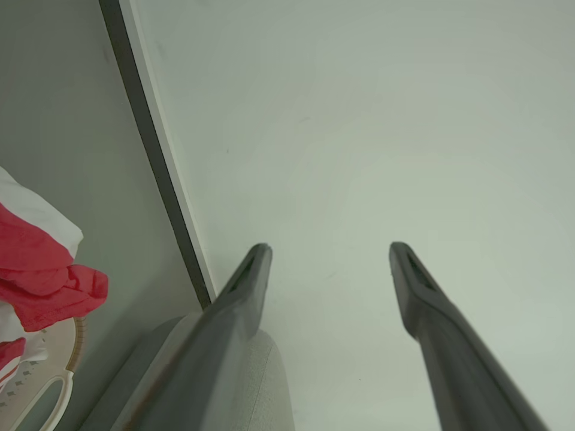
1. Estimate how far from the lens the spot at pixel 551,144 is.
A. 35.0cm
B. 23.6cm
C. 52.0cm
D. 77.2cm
C.
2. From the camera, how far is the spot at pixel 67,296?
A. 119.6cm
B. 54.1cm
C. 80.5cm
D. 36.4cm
D.
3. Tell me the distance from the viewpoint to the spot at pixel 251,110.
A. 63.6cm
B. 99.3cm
A.
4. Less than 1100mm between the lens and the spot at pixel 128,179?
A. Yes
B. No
A.
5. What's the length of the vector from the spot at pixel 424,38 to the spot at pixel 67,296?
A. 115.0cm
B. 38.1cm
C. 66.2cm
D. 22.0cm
C.
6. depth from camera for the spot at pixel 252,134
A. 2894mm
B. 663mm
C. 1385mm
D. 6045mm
B.
